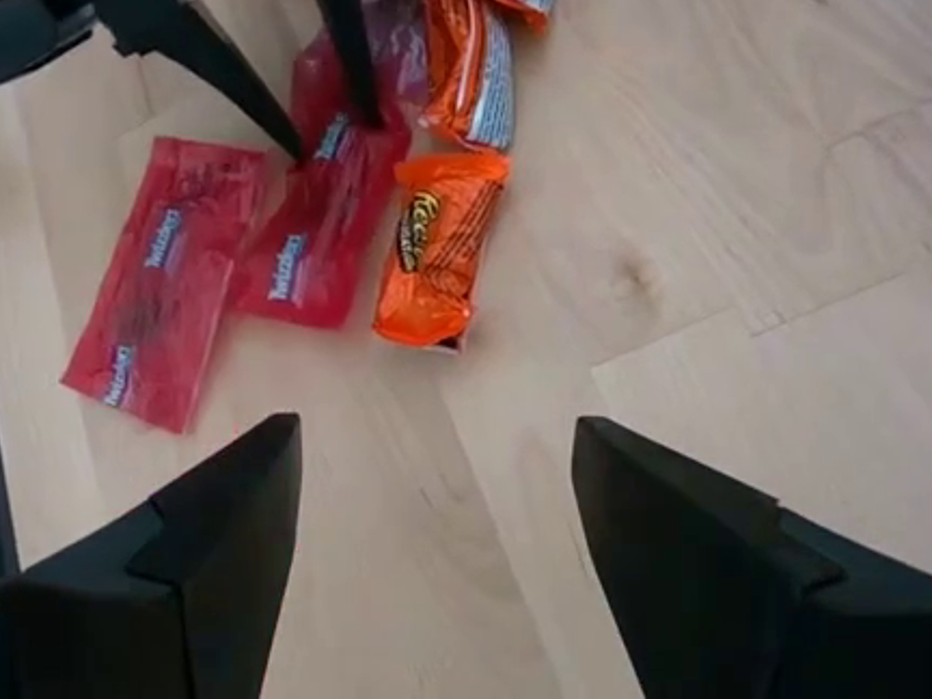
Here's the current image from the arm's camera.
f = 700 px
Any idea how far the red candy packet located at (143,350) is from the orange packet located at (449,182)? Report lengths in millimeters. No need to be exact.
~137 mm.
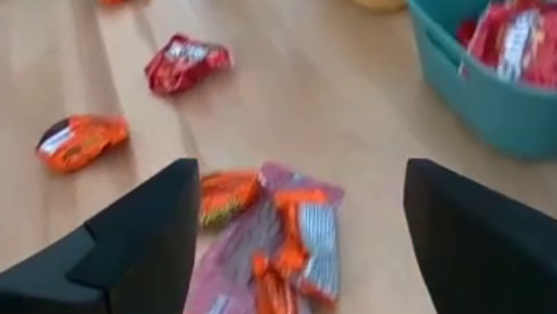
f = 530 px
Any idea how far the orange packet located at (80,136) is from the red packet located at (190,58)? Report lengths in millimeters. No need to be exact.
~108 mm.
